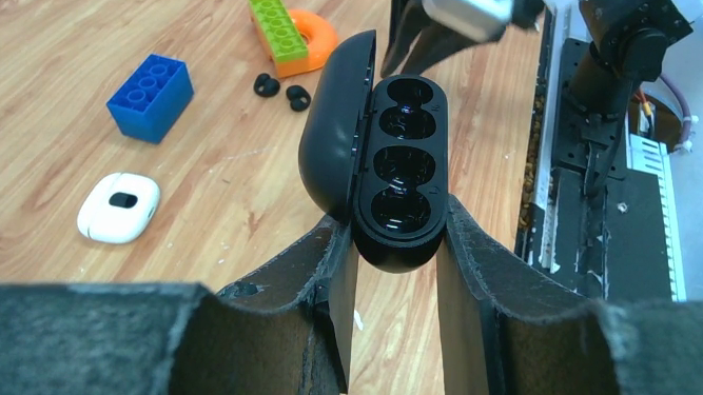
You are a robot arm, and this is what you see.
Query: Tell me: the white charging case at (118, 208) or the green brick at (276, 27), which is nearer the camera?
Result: white charging case
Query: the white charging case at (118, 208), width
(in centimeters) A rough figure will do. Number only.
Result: 5
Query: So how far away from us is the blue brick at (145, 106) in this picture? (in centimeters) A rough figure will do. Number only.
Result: 36
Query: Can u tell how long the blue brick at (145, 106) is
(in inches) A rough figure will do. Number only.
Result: 3
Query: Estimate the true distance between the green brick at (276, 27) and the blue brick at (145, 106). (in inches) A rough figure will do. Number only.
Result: 6
